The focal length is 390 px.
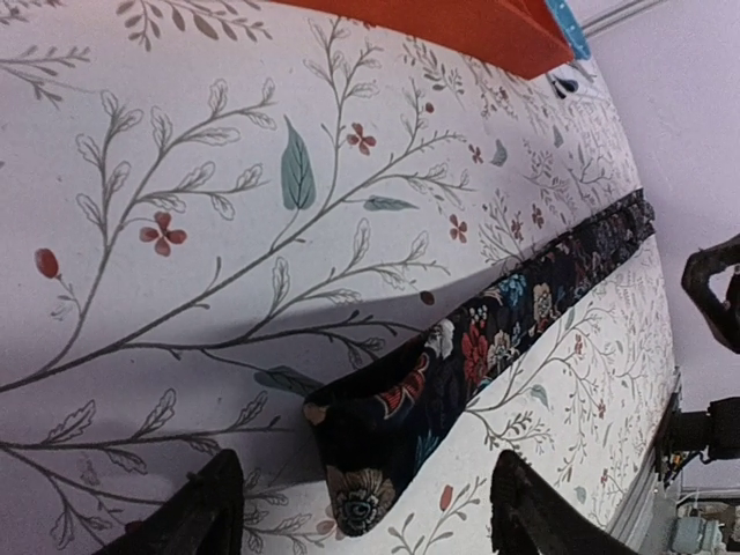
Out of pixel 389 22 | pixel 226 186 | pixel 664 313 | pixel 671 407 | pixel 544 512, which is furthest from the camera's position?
pixel 664 313

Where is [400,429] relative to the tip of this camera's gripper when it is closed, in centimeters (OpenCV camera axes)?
(0.8, -1.3, -0.3)

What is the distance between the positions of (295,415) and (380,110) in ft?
0.420

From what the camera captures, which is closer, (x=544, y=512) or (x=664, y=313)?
(x=544, y=512)

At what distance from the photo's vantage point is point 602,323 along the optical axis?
0.293 metres

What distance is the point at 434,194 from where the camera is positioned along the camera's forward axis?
0.174 metres

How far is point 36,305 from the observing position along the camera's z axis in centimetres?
7.3

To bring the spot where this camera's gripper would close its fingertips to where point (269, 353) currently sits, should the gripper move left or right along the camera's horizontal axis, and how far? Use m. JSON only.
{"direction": "left", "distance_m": 0.028}

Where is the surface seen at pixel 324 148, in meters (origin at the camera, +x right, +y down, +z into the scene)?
(-0.015, -0.045, 0.139)

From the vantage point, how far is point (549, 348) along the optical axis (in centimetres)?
21.9

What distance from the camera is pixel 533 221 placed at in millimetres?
235

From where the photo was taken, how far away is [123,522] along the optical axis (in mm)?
73

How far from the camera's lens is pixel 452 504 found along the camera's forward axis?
0.145m

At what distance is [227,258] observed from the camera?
0.356 ft

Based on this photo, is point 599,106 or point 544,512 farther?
point 599,106

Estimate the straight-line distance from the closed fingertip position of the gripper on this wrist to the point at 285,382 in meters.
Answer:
0.036

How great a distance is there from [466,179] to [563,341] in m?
0.127

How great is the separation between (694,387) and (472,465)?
0.754 metres

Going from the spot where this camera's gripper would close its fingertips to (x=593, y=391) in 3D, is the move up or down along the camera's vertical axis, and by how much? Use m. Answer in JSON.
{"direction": "down", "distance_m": 0.040}

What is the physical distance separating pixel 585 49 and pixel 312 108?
0.548 metres

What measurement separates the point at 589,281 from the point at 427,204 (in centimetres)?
16.2

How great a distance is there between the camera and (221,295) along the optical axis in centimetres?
10.5

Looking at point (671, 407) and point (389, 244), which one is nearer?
point (389, 244)

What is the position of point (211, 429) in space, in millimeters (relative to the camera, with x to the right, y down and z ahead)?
(-42, 42, 95)

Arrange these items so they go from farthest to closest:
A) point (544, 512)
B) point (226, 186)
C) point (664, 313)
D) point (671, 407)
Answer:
point (664, 313) > point (671, 407) > point (226, 186) > point (544, 512)

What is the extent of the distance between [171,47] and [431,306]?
13.8 cm

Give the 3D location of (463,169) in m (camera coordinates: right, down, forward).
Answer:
(0.050, -0.053, 0.194)
